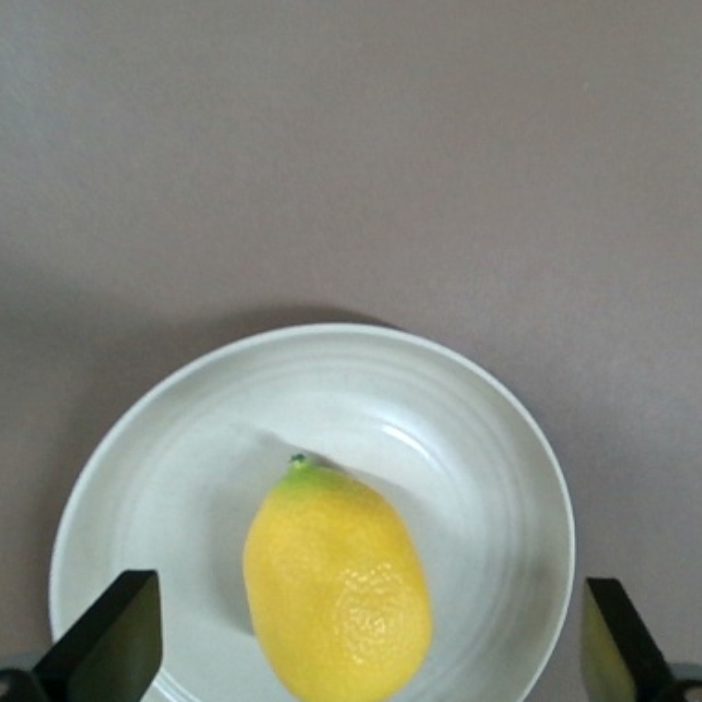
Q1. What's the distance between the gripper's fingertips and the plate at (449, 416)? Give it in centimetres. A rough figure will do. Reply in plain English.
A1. The straight-line distance between the gripper tips and the plate at (449, 416) is 12 centimetres.

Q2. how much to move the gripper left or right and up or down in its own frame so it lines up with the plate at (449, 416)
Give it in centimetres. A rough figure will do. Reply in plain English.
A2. To line the gripper up with the plate at (449, 416) in its own frame, it should move 2 centimetres to the right and 2 centimetres up.

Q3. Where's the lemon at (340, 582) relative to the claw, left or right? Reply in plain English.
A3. For alignment with the lemon at (340, 582), the direction of travel is left.

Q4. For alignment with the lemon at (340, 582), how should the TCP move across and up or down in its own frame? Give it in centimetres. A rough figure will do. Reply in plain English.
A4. To line the gripper up with the lemon at (340, 582) in its own frame, it should move 1 centimetre to the left and 2 centimetres down.

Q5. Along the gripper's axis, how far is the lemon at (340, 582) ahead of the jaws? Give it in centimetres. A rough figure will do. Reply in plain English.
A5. Ignoring sideways offset, the lemon at (340, 582) is ahead of the fingertips along the gripper's pointing direction by 6 centimetres.

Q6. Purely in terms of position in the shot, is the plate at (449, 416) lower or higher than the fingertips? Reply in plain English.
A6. The plate at (449, 416) is higher in the shot.

